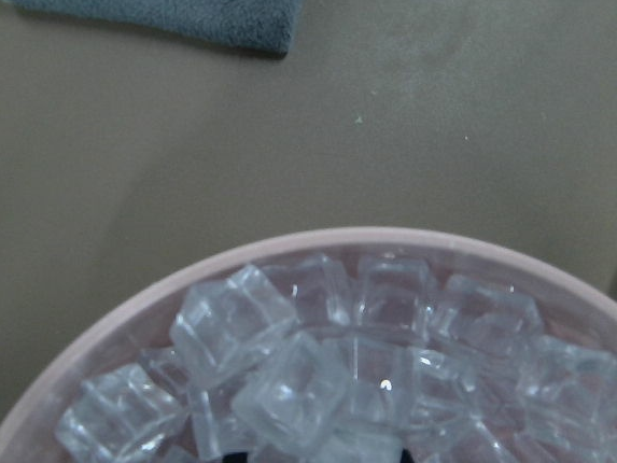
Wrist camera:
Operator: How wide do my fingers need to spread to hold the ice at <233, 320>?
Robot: ~35 mm
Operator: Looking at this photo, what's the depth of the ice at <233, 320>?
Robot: ~152 mm
